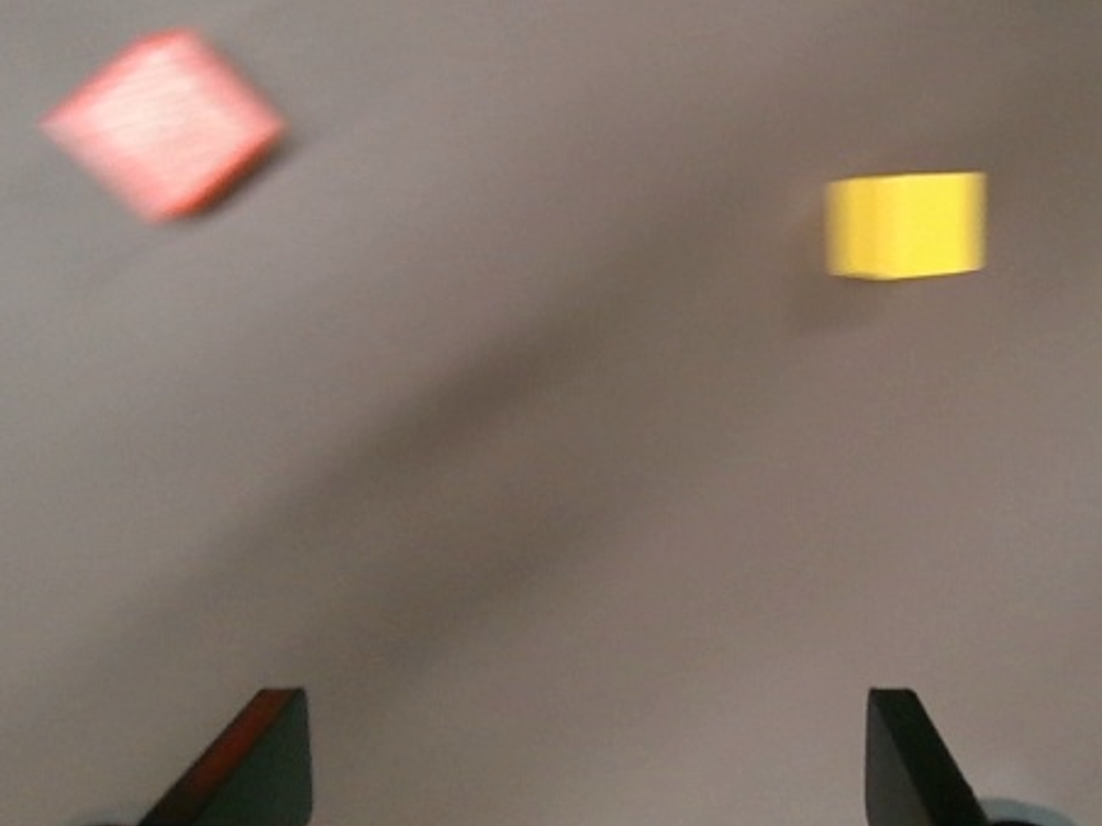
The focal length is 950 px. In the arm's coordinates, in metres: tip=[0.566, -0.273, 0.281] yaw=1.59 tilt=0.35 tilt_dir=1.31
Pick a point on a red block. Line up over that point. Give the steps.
Red block: at (164, 125)
Where the gripper would land: (421, 385)
Error right in the picture ≈ -0.089 m
Error up in the picture ≈ 0.113 m
Picture right, in the arm's axes = (cos(yaw), sin(yaw)) = (cos(1.59), sin(1.59)) = (-0.019, 1.000)
Picture up, in the arm's axes = (-sin(yaw), cos(yaw)) = (-1.000, -0.019)
Move = error right × picture right + error up × picture up = -0.089 × (-0.019, 1.000) + 0.113 × (-1.000, -0.019) = (-0.111, -0.091) m
Target = tip + move = (0.566, -0.273) + (-0.111, -0.091) = (0.455, -0.364) m
Length of the move = √((-0.111)² + (-0.091)²) = 0.144 m
Lined up before moving (within 0.02 m)? 0.144 ≥ 0.02, so no
